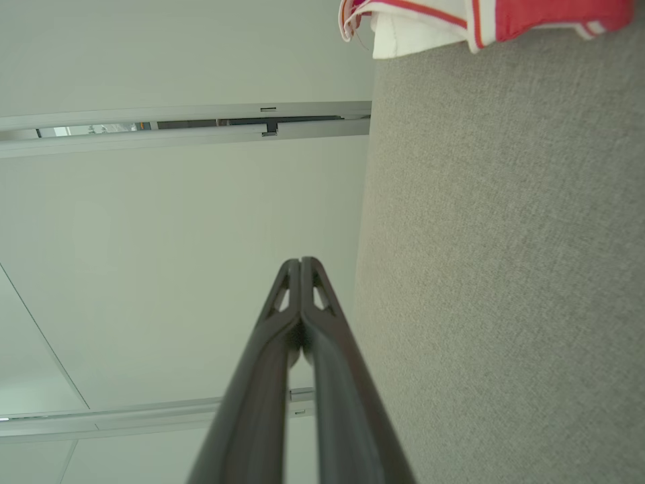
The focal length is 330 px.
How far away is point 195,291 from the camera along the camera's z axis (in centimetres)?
96.9

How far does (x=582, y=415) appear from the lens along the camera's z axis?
6.33 inches

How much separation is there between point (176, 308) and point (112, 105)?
596 mm

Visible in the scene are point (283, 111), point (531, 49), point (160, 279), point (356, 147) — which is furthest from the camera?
point (160, 279)

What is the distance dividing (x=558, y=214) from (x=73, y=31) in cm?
84.6

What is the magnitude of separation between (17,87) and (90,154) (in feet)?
0.62

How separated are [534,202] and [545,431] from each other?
120 mm

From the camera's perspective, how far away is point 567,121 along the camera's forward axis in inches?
6.05

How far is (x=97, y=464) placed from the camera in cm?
112.8

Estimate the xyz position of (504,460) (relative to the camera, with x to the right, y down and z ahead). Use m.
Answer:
(0.113, 0.135, 0.212)

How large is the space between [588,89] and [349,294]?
0.93 m

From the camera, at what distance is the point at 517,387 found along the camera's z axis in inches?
7.76

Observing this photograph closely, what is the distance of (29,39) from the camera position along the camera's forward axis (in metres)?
0.58

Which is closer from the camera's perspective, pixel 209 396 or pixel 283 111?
pixel 283 111

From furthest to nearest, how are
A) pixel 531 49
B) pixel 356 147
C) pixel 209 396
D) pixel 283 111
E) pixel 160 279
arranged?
pixel 209 396, pixel 160 279, pixel 356 147, pixel 283 111, pixel 531 49

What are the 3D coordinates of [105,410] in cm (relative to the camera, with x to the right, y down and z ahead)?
(-83.2, 65.2, 118.6)

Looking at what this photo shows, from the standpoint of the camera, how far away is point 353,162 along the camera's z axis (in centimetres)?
84.1

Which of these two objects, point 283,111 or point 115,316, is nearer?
point 283,111

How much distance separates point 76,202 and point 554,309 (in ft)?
3.13

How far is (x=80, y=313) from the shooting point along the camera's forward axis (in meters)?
0.94

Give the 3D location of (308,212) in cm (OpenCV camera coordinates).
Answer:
(-3.9, -7.9, 89.4)

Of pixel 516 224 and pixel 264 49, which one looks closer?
pixel 516 224

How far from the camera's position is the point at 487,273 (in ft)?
0.70
